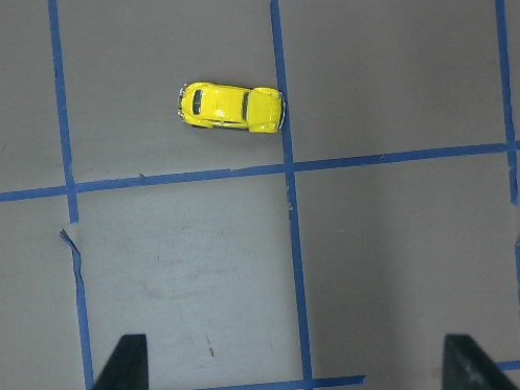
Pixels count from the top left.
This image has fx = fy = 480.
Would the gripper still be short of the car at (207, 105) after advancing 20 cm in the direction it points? Yes.
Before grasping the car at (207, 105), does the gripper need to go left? Yes.
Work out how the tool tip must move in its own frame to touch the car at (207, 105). Left 6.0 cm, up 9.0 cm and forward 34.6 cm.
